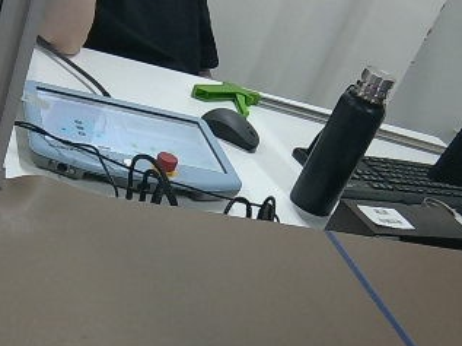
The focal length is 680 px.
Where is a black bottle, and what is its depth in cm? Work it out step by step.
Pixel: (354, 120)
Edge pixels: (304, 210), (380, 72)
Span in the image = √((380 − 304)² + (210 − 72)²) = 158 px
Real span ≈ 22.8 cm
Distance = focal length × real span ÷ span in the image = 680 × 22.8 ÷ 158 = 98.1 cm
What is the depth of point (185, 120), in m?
1.08
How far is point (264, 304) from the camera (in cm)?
59.6
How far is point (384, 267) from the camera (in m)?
0.74
